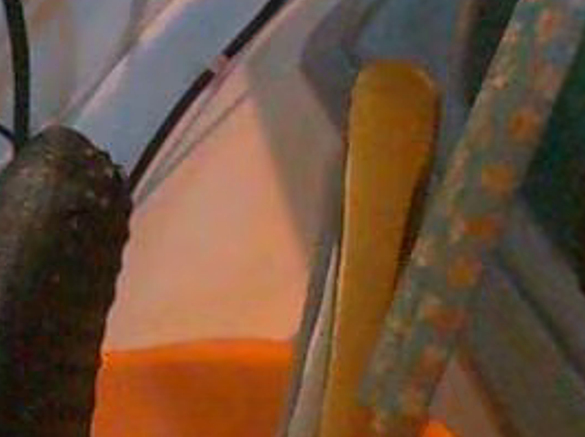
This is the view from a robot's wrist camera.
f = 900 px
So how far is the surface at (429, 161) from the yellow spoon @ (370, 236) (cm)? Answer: 1.3cm.
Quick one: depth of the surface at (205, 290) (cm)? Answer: 33.3cm.
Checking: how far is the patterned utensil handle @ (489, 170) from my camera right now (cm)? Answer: 11.4cm.
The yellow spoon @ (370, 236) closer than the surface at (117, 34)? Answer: Yes.
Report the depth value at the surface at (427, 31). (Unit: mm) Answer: 321mm.
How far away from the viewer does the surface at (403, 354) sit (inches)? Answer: 4.4in.
